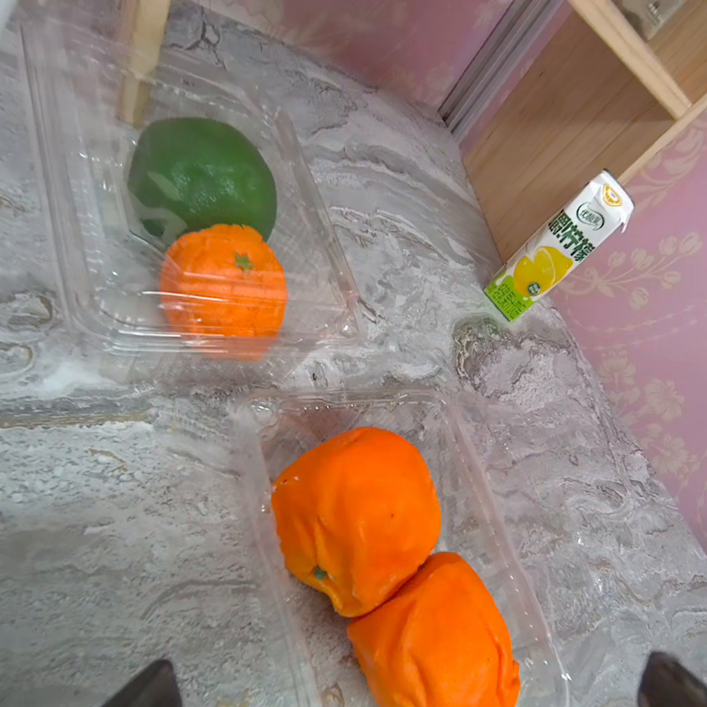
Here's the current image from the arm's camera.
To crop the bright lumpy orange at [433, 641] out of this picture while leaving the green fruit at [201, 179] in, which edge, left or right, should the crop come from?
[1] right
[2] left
[1]
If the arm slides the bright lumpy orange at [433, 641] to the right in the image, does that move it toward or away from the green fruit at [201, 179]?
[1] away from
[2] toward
[1]
